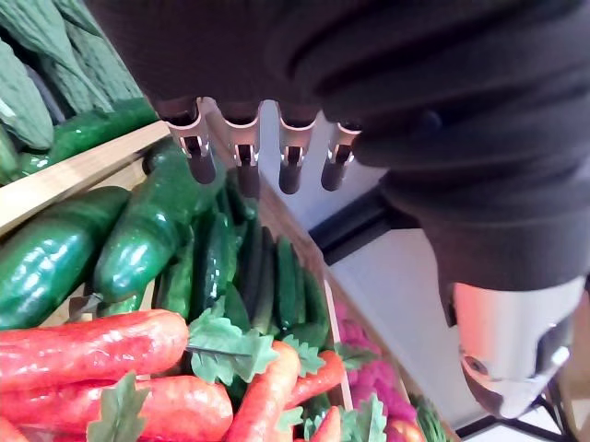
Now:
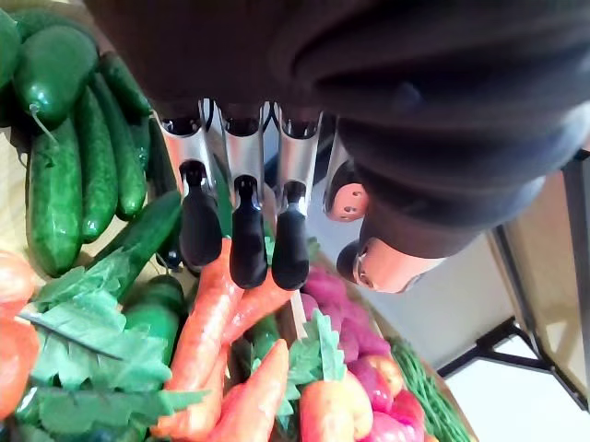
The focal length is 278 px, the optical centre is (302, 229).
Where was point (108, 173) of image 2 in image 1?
[227, 261]
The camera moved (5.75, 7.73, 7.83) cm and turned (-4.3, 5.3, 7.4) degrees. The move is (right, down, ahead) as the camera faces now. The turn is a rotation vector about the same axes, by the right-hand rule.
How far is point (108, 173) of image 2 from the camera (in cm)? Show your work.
In image 1: (227, 261)
Lens distortion: small
With the camera's turn undone = (227, 261) rotated by (4.3, -5.3, -7.4) degrees = (203, 252)
Shift in x = 203 - 108 = 95 px
Pixels from centre = 203 - 302 = -99 px
Depth = (focal length * move right - pixels from centre * move ahead) / shift = (278 * 5.75 - (-99) * 7.83) / 95 = (1598.5 - (-775.17)) / 95 = 2373.67 / 95 = 25.0 cm
